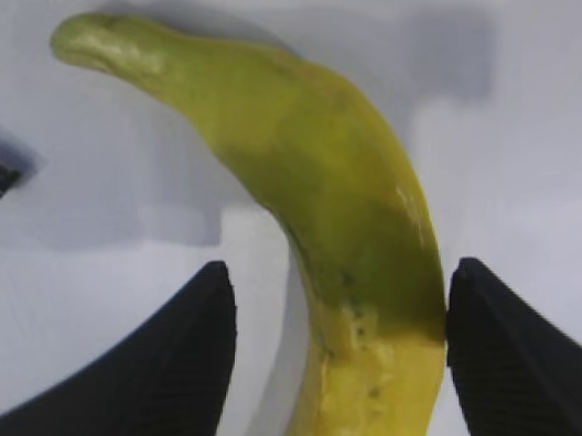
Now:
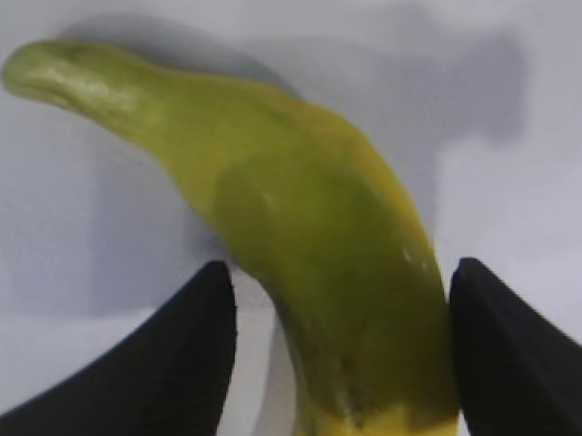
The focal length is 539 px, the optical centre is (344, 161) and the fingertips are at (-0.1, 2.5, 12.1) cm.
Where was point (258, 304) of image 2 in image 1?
[274, 232]
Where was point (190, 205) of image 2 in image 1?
[213, 152]
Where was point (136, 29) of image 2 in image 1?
[161, 4]
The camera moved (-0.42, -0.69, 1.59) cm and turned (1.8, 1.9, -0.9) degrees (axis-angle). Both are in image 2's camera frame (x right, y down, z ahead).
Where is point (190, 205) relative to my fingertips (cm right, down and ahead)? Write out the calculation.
Same point in image 1: (213, 152)
Lens distortion: small
Without the rotation = (213, 152) rotated by (-1.8, -1.9, 0.9) degrees = (194, 167)
Parallax in y = 167 - 205 = -38 px
Pixels from centre = 167 - 161 = 6 px
Depth = (focal length × move down - pixels from centre × move ahead) / parallax = (539 × (-0.69) - 6 × 1.59) / (-38) = (-371.91 - 9.54) / (-38) = -381.45 / (-38) = 10.0 cm
Right of the camera = (x - centre x) × depth / focal length = (190 - 344) × 10.0 / 539 = -2.9 cm
Down from the camera = (y - centre y) × depth / focal length = (205 - 161) × 10.0 / 539 = 0.8 cm
From the fingertips = (right, down, depth) - fingertips = (-2.9, 0.8, 10.0) - (-0.1, 2.5, 12.1) = (-2.8, -1.7, -2.1) cm
Between the fingers? no
